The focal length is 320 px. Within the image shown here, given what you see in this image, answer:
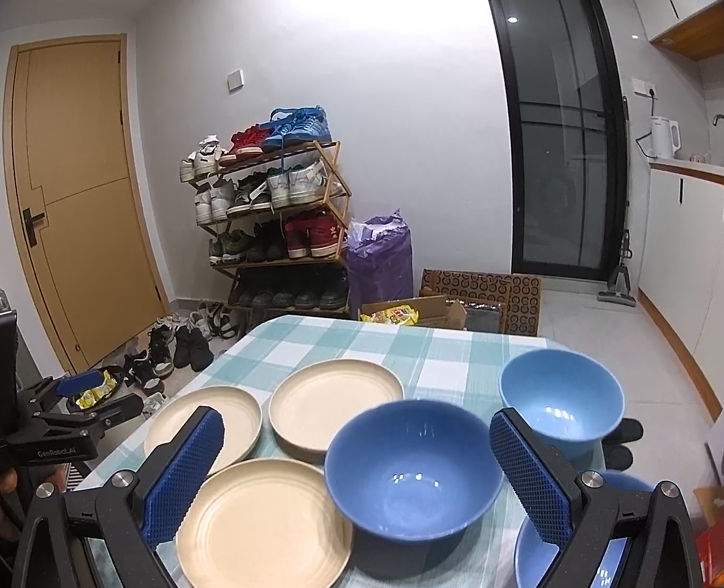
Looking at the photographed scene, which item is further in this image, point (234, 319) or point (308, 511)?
point (234, 319)

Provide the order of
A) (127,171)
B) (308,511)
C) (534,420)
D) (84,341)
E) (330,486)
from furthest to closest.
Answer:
(127,171), (84,341), (534,420), (308,511), (330,486)

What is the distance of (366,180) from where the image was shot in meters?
1.271

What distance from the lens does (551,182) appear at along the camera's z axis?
60.52 inches

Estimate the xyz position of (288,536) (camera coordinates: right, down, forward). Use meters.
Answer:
(-0.077, 0.250, 0.259)

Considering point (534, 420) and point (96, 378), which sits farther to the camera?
point (534, 420)

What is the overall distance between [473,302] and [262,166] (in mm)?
1130

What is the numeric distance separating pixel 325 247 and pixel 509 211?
2.351 ft

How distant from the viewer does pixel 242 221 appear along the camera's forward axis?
149.6 centimetres

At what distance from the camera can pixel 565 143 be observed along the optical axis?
1409 millimetres

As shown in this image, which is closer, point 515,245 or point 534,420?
point 534,420

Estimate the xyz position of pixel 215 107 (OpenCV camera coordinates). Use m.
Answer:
(-0.759, -1.005, 1.372)

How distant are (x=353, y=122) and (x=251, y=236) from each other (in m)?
0.721

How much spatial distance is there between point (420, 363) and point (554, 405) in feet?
0.786

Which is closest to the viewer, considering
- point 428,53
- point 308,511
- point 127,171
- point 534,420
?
point 308,511

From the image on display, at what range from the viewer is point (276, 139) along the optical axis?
1.028 metres

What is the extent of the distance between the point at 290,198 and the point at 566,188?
149.9 centimetres

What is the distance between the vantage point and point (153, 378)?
122.8cm

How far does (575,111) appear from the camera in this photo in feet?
4.255

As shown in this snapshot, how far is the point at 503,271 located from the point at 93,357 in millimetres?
2315

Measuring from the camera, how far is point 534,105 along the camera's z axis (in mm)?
1388

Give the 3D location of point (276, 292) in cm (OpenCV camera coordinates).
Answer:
(-37.4, -1.0, 139.1)

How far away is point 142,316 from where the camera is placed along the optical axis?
1.849 metres
